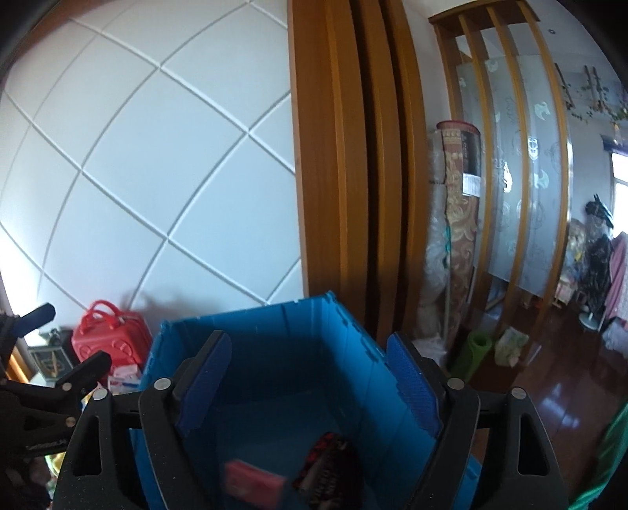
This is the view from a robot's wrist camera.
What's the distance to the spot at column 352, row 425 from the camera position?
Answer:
I'd say 43.6 centimeters.
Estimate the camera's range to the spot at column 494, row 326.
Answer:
Roughly 104.2 centimeters.
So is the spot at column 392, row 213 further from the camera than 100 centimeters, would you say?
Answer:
No.
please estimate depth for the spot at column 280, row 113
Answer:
Close to 67.6 centimeters.
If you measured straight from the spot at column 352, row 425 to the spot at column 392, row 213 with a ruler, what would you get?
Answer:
Roughly 65.2 centimeters.
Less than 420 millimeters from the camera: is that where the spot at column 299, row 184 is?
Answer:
No.
